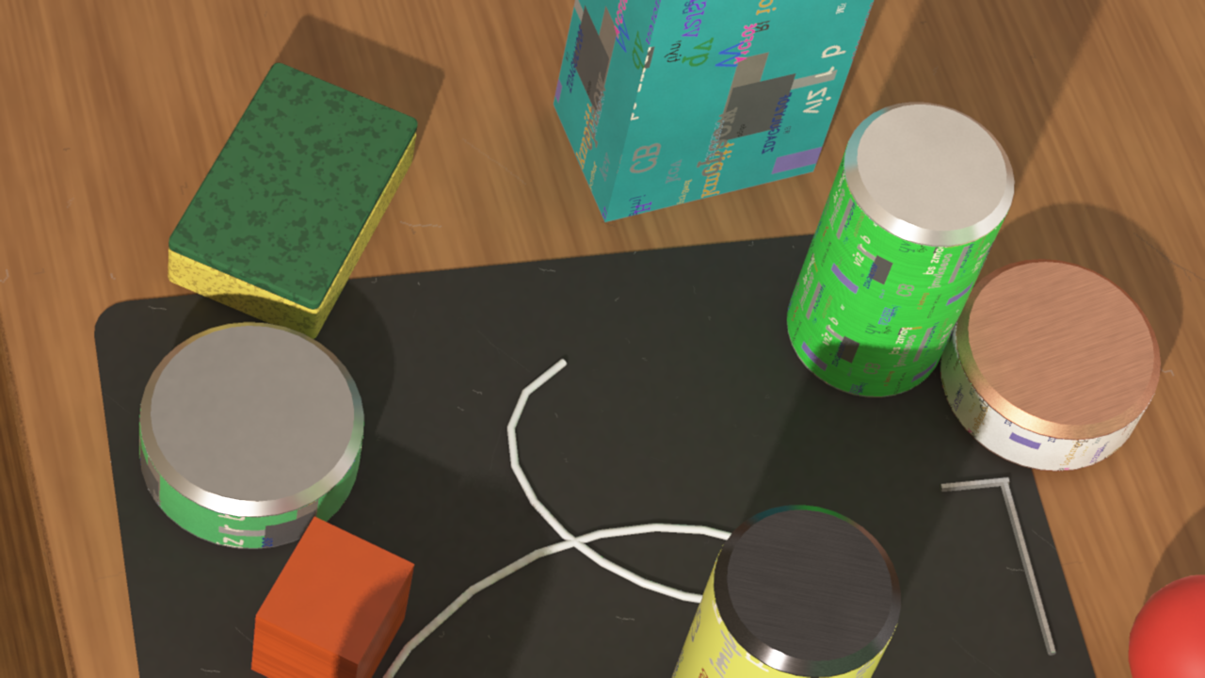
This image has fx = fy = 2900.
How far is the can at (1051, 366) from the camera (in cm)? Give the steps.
True size ~ 8.3 cm
Opposite edges: (956, 322), (1145, 409)
Size in the image = sqrt((1145 - 956)**2 + (409 - 322)**2) = 208 px
Distance = focal length * true size / size in the image = 2900 * 8.3 / 208 = 115.7 cm
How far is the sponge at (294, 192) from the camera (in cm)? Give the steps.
True size ~ 10.4 cm
Opposite edges: (232, 307), (350, 91)
Size in the image = sqrt((350 - 232)**2 + (307 - 91)**2) = 246 px
Distance = focal length * true size / size in the image = 2900 * 10.4 / 246 = 122.6 cm
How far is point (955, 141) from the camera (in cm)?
110.9
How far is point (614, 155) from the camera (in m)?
1.182
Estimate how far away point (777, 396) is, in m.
1.182
